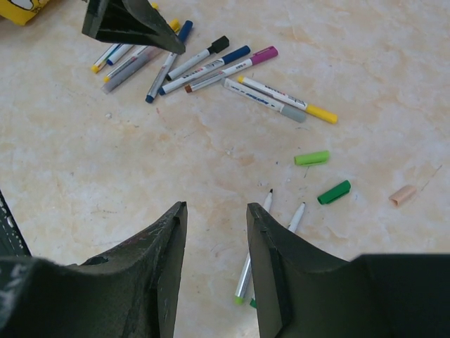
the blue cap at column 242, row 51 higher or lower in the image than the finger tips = Higher.
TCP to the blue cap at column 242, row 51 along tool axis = 11.7 in.
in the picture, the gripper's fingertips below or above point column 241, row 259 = Above.
